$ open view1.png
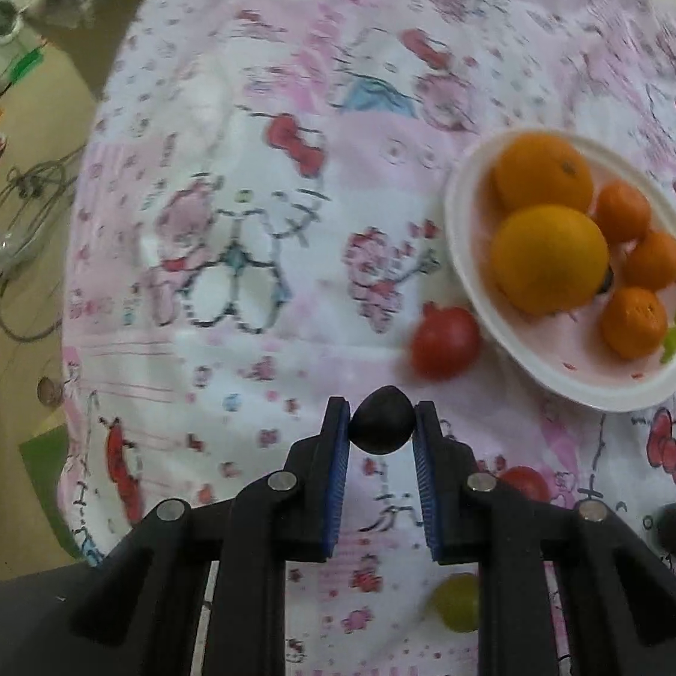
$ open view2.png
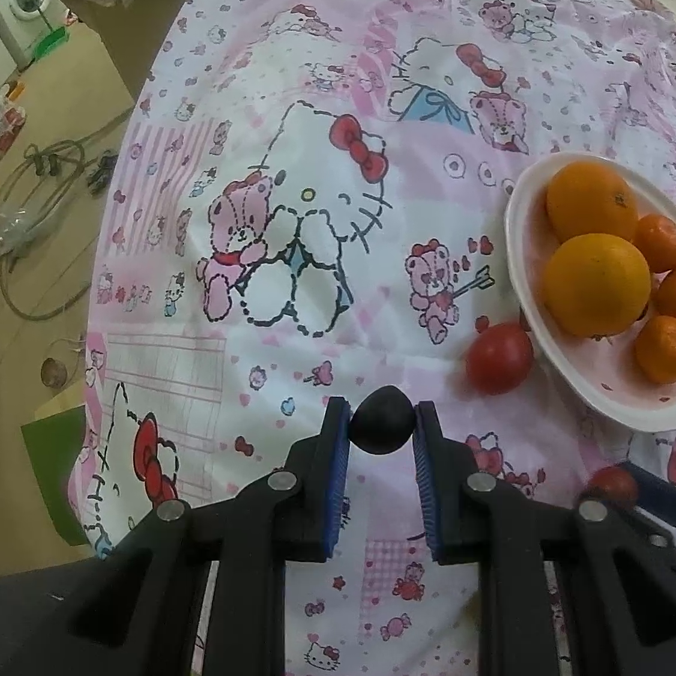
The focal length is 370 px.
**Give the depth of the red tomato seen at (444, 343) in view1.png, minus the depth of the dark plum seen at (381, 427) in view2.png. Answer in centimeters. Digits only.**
6.1

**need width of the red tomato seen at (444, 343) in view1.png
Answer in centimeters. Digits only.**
3.5

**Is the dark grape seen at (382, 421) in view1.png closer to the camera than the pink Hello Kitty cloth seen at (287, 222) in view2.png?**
yes

